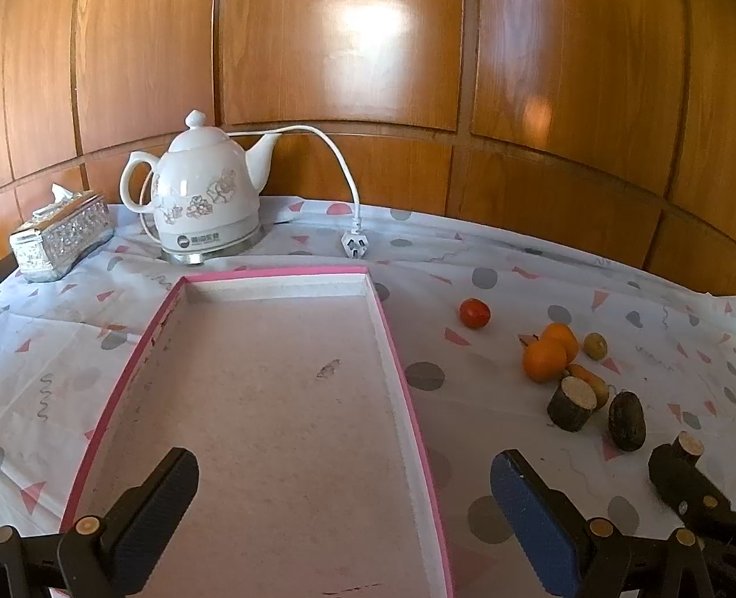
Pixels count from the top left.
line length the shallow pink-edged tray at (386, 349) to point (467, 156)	371 mm
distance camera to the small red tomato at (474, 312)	313 mm
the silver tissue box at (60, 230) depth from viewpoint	376 mm
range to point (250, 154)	409 mm
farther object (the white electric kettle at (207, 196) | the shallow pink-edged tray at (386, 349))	the white electric kettle
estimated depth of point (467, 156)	481 mm
